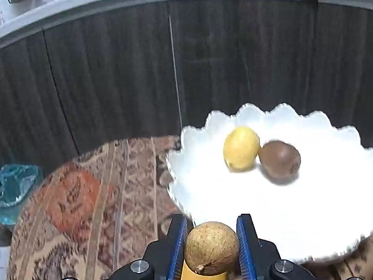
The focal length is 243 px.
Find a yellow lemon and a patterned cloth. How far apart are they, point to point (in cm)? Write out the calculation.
Yellow lemon: pixel (241, 148), depth: about 33.4 cm
Patterned cloth: pixel (76, 207), depth: about 31.0 cm
Difference in the image plane: about 25.2 cm
Depth difference = 33.4 - 31.0 = 2.4 cm
Straight-line distance = sqrt(difference in the image plane^2 + depth difference^2) = sqrt(25.2^2 + 2.4^2) = 25.3 cm
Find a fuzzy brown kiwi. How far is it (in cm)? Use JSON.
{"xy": [279, 160], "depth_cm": 31.0}
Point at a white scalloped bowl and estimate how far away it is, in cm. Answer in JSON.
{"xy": [352, 144], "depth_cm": 31.7}
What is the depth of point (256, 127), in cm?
39.1
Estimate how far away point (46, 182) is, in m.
0.355
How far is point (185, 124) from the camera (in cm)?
80.0
